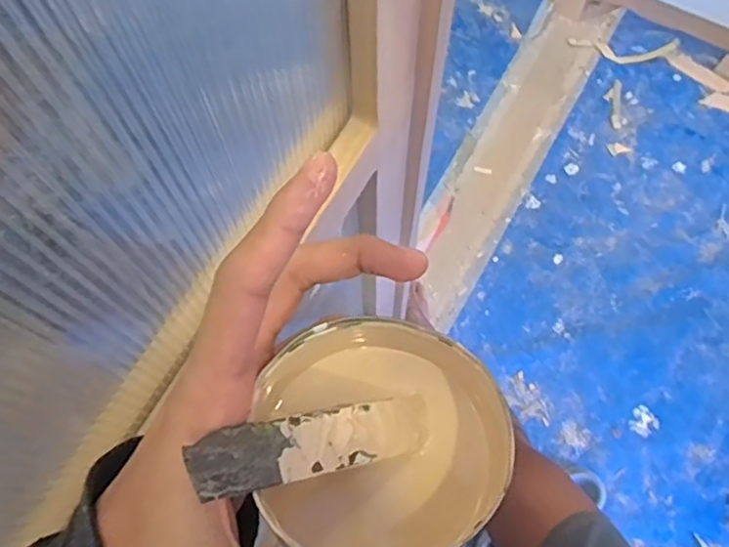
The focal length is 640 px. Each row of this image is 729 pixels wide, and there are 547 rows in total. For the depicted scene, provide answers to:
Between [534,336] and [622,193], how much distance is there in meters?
0.379

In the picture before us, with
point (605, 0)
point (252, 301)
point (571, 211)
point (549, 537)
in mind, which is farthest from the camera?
point (605, 0)

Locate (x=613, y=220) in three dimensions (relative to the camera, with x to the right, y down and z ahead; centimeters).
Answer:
(51.9, -11.1, 134.6)

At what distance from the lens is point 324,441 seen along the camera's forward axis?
213 mm

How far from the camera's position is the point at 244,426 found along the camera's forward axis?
19.9 centimetres

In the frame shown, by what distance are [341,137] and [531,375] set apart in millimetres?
911

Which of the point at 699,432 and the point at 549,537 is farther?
the point at 699,432

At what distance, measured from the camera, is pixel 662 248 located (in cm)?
132.2

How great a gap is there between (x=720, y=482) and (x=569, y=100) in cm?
83.3

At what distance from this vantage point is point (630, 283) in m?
1.285

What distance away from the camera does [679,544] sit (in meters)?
1.120

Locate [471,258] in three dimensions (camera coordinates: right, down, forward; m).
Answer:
(0.217, -0.031, 1.309)

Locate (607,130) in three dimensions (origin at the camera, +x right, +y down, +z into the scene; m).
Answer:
(0.527, -0.311, 1.400)

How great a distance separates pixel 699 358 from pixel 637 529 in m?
0.346

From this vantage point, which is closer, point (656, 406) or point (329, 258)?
point (329, 258)

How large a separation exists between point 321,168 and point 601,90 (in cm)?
141.8

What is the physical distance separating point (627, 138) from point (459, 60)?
408mm

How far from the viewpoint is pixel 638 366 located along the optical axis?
4.051 feet

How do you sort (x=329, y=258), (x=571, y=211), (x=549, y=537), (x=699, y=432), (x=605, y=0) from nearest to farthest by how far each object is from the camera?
1. (x=329, y=258)
2. (x=549, y=537)
3. (x=699, y=432)
4. (x=571, y=211)
5. (x=605, y=0)

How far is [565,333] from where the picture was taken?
1249mm

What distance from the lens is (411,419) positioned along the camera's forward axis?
9.24 inches

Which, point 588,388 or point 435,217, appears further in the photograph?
point 435,217

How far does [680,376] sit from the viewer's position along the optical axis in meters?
1.229
